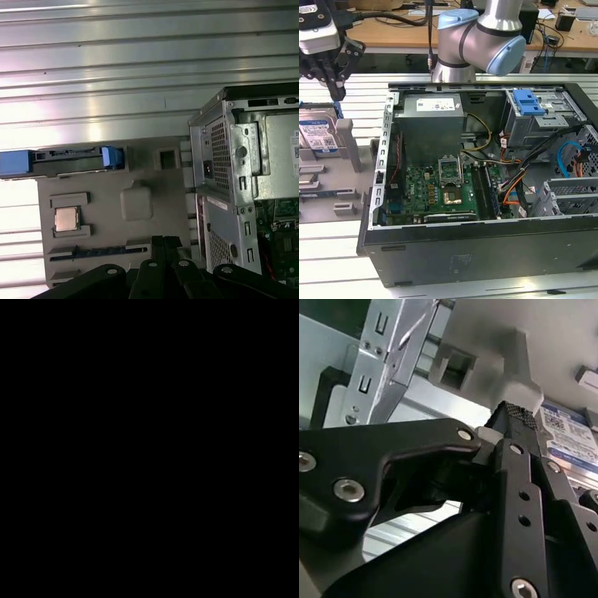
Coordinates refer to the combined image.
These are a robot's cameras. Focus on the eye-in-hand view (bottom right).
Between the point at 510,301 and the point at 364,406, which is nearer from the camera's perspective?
the point at 364,406

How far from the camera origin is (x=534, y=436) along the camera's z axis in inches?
5.86

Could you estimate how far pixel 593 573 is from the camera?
7.3 cm

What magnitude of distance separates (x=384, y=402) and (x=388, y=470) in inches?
9.83

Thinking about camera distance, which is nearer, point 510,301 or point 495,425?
point 495,425

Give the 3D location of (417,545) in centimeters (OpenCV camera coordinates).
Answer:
(-0.6, 2.0, 7.4)

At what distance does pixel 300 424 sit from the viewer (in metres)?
0.241

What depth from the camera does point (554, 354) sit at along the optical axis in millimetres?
338

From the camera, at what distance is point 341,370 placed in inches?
8.45

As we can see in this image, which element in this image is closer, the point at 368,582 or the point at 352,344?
the point at 368,582

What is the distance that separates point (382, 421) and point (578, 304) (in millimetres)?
211

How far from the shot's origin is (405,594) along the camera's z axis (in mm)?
62

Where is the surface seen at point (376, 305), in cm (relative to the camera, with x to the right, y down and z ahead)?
(-3.6, -7.3, 17.8)

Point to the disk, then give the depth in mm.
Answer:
(574,444), 294 mm

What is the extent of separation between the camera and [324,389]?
212 mm

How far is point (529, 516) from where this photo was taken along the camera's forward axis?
0.084m

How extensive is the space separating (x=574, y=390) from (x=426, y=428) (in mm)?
288
